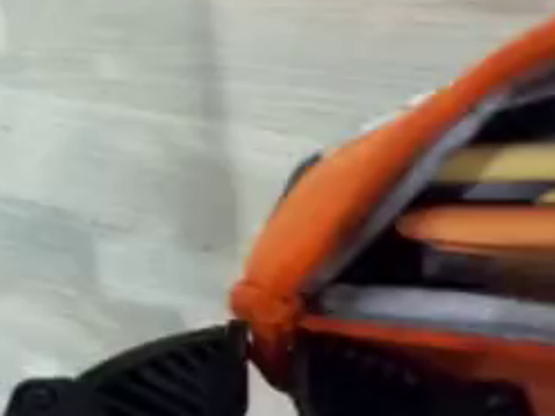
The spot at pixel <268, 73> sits 29.1 cm from the camera.
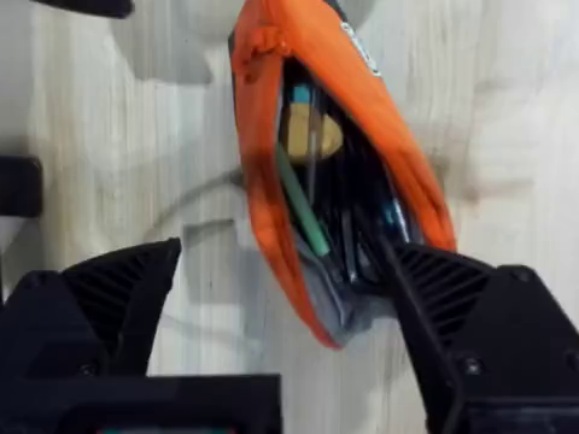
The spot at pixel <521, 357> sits 11.4 cm from the camera.
